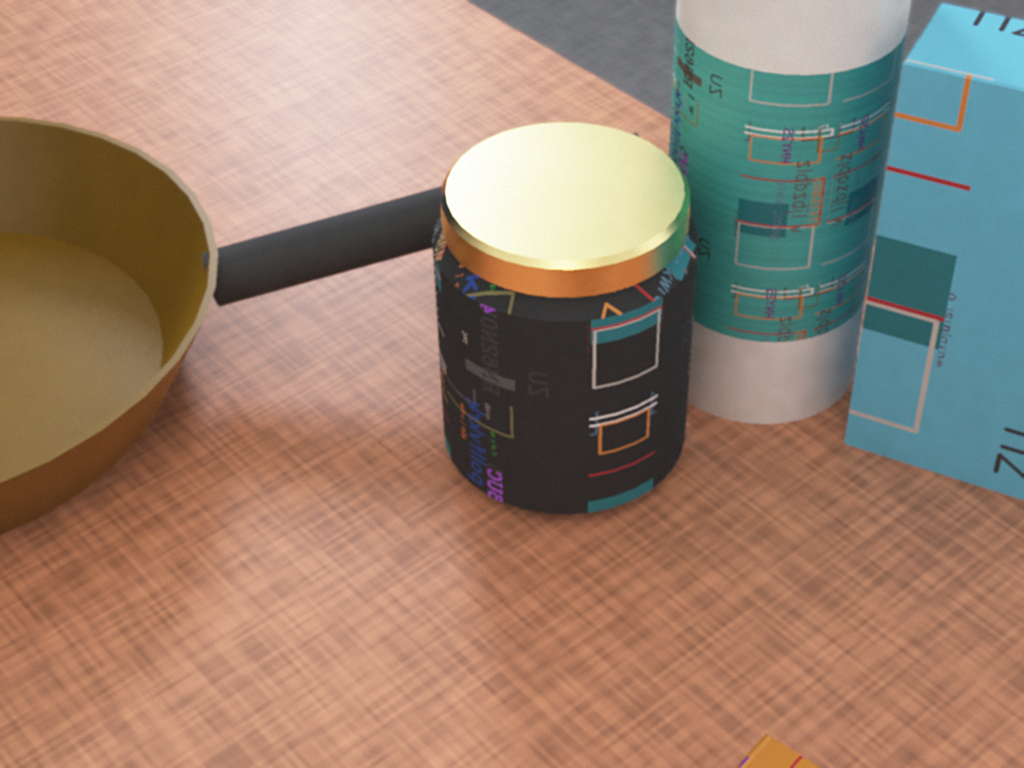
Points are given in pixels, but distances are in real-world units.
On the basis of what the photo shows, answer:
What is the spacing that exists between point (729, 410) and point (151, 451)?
0.706 ft

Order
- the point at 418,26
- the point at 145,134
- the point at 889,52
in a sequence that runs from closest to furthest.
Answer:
the point at 889,52
the point at 145,134
the point at 418,26

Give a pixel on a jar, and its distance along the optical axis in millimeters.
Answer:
(565, 316), 533 millimeters

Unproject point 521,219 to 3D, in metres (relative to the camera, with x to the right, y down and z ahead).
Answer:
(0.003, -0.052, 0.540)

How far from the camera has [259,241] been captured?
0.64m

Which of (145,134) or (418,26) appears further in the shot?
(418,26)

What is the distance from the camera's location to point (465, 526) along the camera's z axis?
59.5cm

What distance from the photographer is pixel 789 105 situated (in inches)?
21.25

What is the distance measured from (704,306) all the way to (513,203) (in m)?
0.10

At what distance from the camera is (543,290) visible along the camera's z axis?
53.0cm

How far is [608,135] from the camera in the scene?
0.57 meters

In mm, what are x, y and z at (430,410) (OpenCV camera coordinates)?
(-31, 10, 641)

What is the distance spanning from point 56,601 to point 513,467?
0.529ft

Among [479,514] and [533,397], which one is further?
[479,514]

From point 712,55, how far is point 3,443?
29.5 centimetres

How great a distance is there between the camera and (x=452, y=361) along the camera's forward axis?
57.3 centimetres

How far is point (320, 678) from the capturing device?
0.55m

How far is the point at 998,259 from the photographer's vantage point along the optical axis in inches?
21.36
